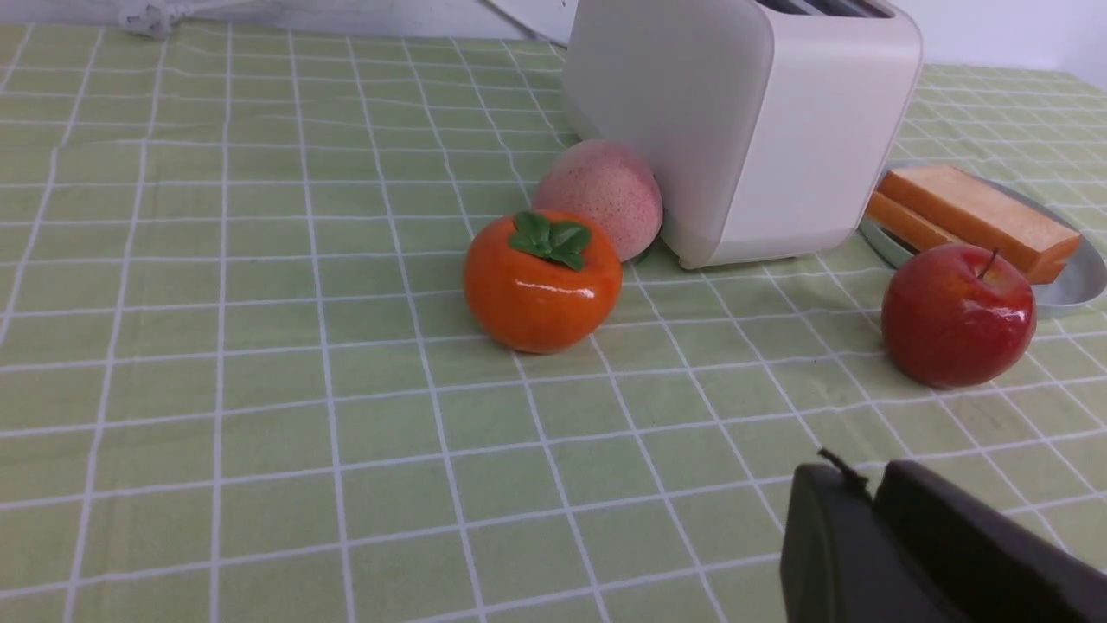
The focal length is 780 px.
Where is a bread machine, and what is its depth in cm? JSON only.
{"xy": [745, 131], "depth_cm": 41.1}
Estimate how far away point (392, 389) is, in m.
0.36
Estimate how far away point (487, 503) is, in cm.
32.2
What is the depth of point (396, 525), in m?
0.31
